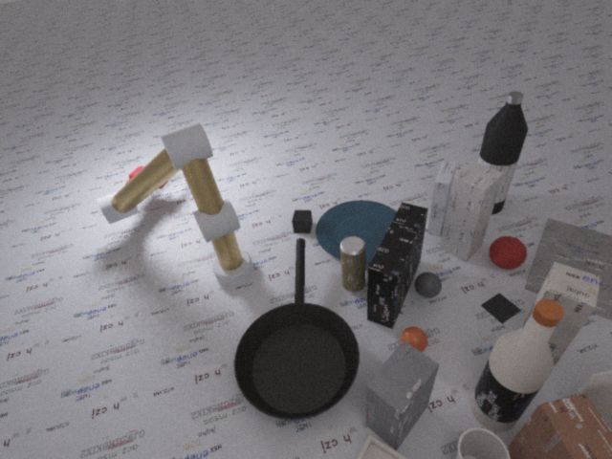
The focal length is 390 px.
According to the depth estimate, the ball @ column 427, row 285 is 32.5 inches from the camera.
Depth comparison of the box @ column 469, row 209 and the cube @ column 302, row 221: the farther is the cube.
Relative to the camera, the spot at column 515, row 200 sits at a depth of 41.7 inches.
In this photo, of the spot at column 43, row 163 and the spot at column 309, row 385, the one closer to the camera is the spot at column 309, row 385.
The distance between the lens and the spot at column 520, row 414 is 24.1 inches.
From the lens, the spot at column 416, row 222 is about 31.3 inches away.
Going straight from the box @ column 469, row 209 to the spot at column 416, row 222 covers 5.1 inches.
